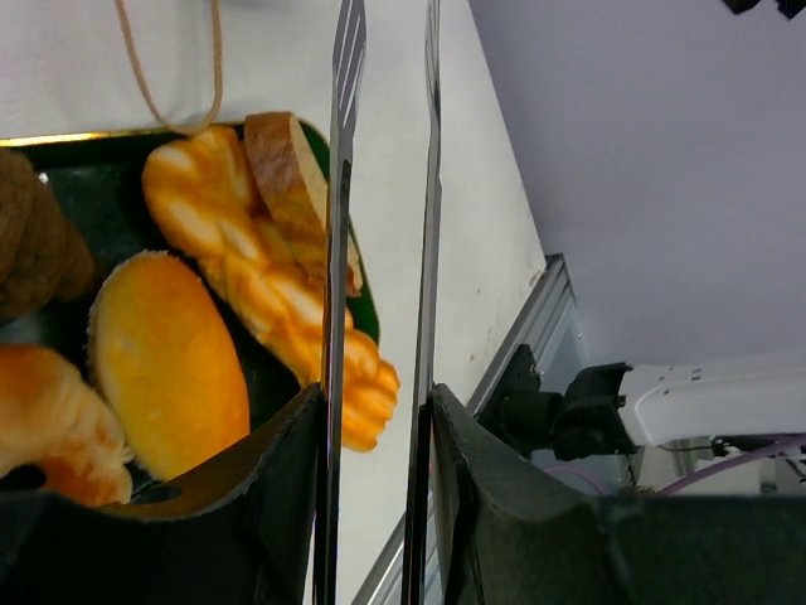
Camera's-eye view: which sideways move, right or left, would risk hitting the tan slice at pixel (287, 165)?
left
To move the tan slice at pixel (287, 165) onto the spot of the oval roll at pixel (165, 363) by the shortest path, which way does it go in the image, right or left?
left
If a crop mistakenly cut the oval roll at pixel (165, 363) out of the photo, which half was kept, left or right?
right
